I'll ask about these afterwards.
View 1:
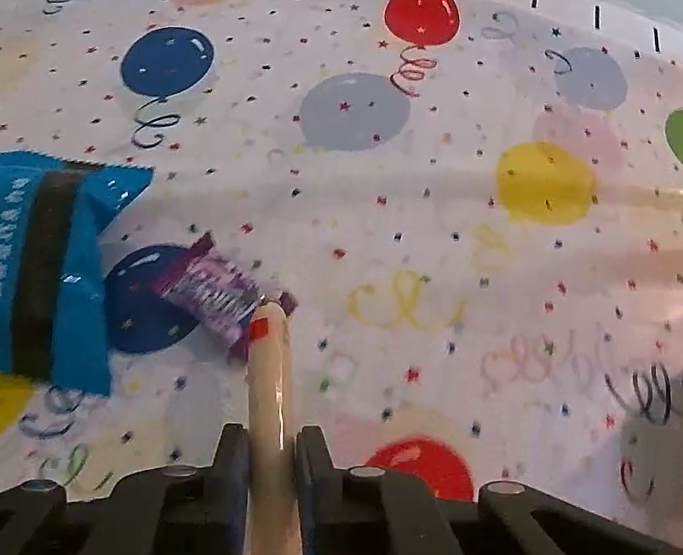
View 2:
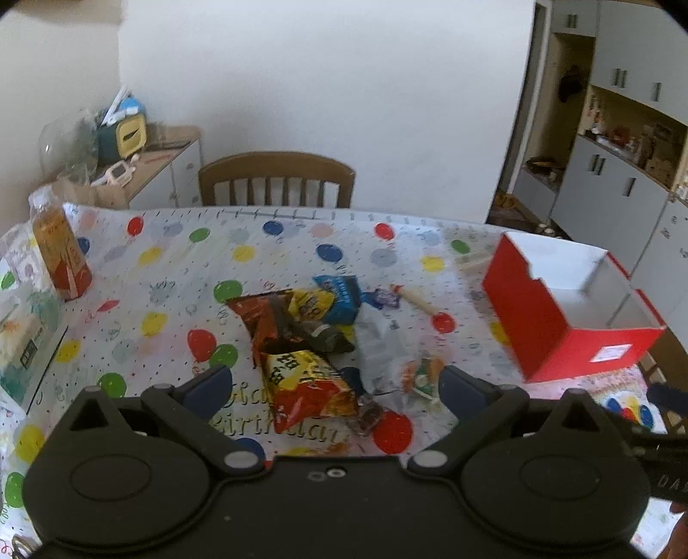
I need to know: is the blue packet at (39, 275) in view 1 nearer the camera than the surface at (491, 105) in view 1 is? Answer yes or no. yes
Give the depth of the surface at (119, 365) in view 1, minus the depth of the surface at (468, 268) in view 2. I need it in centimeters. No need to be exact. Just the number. -33
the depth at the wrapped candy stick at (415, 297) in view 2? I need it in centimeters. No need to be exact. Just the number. 45
